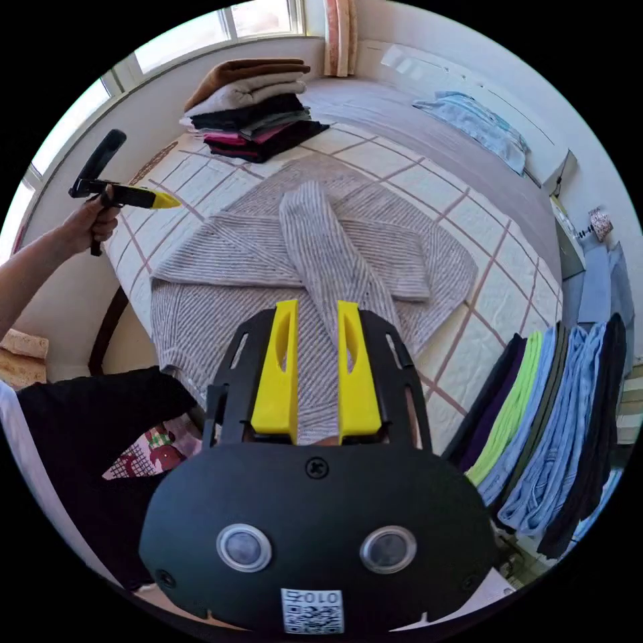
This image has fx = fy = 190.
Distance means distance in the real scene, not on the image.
The straight-line distance between the point at (256, 392) and the point at (481, 331) is 41.4 centimetres.
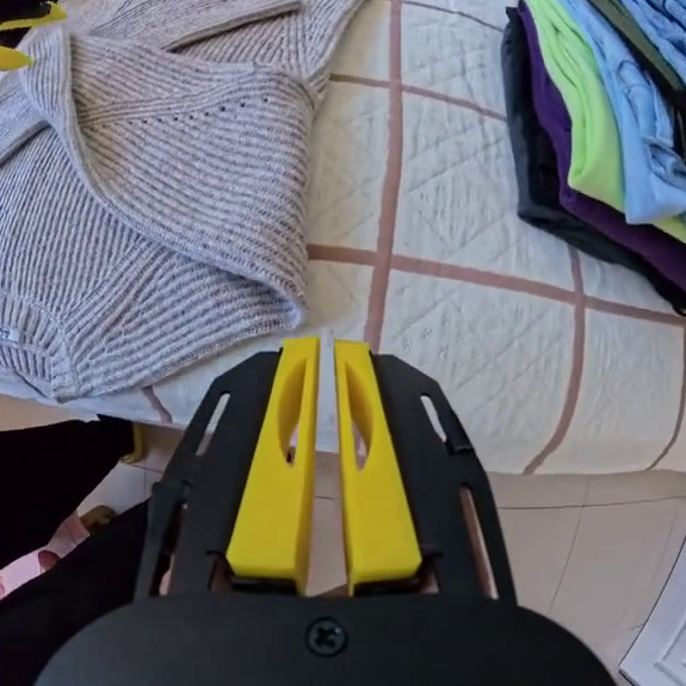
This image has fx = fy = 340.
The straight-line distance between the point at (160, 221) and the point at (450, 211) is 21.6 centimetres.
